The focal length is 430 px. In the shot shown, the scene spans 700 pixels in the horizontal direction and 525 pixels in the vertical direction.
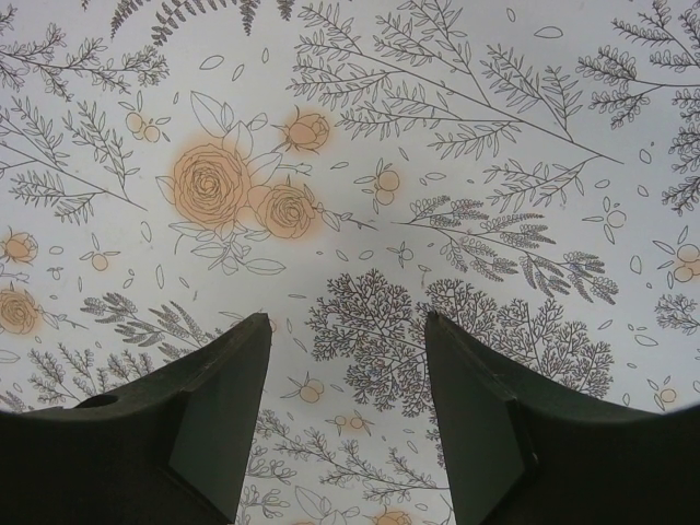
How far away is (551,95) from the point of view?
18.8cm

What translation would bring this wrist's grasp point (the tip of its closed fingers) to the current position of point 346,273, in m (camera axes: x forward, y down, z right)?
(0.068, -0.016, -0.001)

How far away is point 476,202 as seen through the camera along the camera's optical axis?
0.202m

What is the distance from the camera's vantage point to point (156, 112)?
0.688ft

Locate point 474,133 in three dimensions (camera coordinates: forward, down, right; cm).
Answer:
(19.6, -6.1, 5.6)

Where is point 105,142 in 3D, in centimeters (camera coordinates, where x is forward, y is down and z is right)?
(21.6, -6.3, -12.4)

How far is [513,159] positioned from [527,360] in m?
0.100

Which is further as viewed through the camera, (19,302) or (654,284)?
(19,302)

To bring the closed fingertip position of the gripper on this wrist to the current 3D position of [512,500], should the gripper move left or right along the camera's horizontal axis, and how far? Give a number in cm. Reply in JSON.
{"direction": "right", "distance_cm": 2.8}

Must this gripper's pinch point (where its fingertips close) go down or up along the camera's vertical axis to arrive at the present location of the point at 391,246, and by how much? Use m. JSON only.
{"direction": "up", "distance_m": 0.029}

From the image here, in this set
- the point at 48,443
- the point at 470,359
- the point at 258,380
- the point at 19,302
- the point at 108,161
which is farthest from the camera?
the point at 19,302

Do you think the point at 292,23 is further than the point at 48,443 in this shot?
Yes

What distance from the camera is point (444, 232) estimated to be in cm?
20.7

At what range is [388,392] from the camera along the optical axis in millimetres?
229

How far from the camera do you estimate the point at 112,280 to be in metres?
0.232

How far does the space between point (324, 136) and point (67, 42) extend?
0.441ft

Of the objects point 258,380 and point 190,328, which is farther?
point 190,328

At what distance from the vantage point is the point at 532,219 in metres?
0.201

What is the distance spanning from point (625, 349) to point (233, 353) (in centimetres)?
19.6

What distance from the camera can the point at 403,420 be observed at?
9.12 inches

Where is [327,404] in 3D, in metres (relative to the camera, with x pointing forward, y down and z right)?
(0.235, 0.075, -0.012)

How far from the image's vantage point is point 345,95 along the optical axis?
198 mm

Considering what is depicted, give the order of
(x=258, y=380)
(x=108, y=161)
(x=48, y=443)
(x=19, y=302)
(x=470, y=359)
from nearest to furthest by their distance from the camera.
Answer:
(x=48, y=443) < (x=470, y=359) < (x=258, y=380) < (x=108, y=161) < (x=19, y=302)

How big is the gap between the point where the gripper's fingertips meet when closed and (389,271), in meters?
0.070

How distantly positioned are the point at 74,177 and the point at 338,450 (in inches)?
8.01

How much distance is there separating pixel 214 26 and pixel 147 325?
6.18 inches

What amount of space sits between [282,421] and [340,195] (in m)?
0.130
